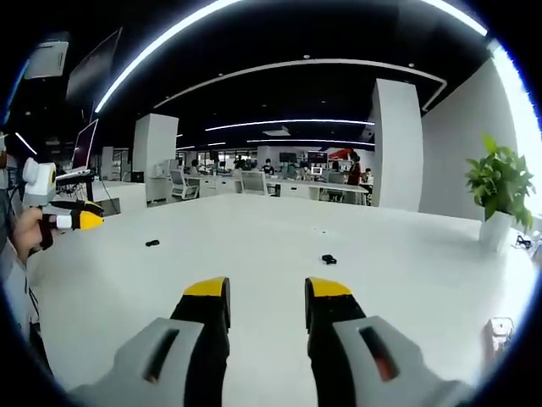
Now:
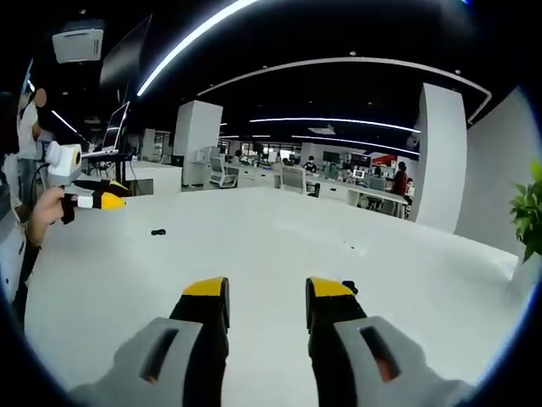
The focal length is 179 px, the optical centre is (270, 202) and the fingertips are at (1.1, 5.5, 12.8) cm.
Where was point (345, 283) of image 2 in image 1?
[324, 259]
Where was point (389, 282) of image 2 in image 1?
[364, 257]
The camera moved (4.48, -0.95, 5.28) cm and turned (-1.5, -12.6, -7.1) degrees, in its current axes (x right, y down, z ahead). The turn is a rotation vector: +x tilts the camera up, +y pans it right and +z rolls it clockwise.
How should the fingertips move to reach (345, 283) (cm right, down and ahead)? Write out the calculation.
In image 1: (324, 259)
Lens distortion: too large to triangulate
Estimated depth ≈ 24.4 cm
Right of the camera ≈ 11.8 cm
Down from the camera ≈ 12.8 cm
Offset = (right, down, depth) - fingertips = (11.8, 12.8, 24.4) - (1.1, 5.5, 12.8) = (10.7, 7.3, 11.6) cm
Between the fingers? no
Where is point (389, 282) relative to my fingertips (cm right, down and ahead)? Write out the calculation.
In image 1: (364, 257)
Lens distortion: too large to triangulate
Estimated depth ≈ 25.7 cm
Right of the camera ≈ 22.4 cm
Down from the camera ≈ 15.1 cm
Offset = (right, down, depth) - fingertips = (22.4, 15.1, 25.7) - (1.1, 5.5, 12.8) = (21.3, 9.6, 12.9) cm
Between the fingers? no
